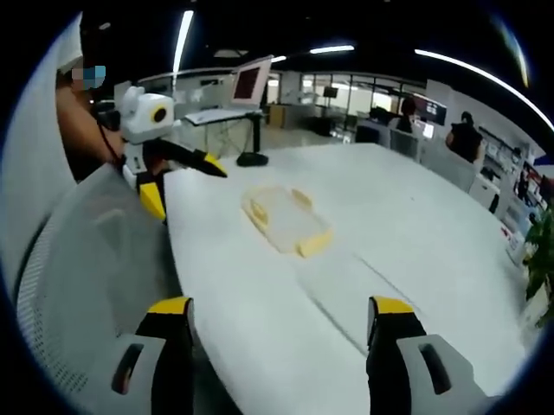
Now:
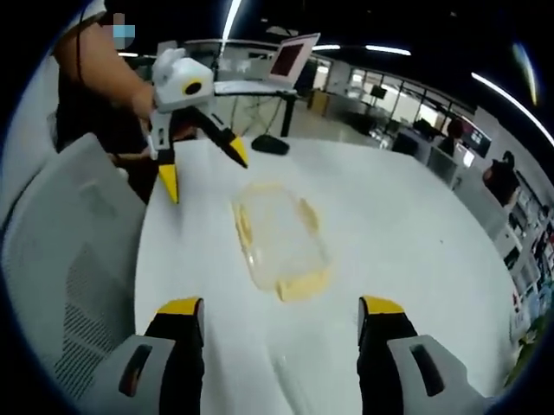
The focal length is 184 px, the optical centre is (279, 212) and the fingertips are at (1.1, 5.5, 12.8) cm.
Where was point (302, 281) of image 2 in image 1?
[312, 241]
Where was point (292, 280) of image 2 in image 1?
[305, 242]
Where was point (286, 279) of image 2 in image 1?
[302, 242]
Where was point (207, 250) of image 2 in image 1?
[232, 238]
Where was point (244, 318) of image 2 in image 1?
[278, 274]
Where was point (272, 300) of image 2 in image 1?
[294, 258]
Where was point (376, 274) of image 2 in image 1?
[367, 230]
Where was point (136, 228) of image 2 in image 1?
[159, 246]
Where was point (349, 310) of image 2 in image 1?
[354, 255]
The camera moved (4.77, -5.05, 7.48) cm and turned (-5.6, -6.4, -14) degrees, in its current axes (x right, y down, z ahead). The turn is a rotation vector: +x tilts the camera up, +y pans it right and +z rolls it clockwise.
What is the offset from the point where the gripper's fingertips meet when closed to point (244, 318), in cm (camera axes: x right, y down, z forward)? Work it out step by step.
Same point in image 1: (278, 274)
Lens distortion: too large to triangulate
Depth: about 17.0 cm
Right of the camera: about -3.7 cm
Down from the camera: about 11.3 cm
From the fingertips = (right, down, depth) - fingertips = (-3.7, 11.3, 17.0) - (1.1, 5.5, 12.8) = (-4.8, 5.8, 4.2) cm
Between the fingers? no
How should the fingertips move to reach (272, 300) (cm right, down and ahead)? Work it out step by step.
Same point in image 1: (294, 258)
Lens distortion: too large to triangulate
Depth: about 19.1 cm
Right of the camera: about -0.8 cm
Down from the camera: about 10.0 cm
From the fingertips = (right, down, depth) - fingertips = (-0.8, 10.0, 19.1) - (1.1, 5.5, 12.8) = (-1.9, 4.5, 6.3) cm
Between the fingers? no
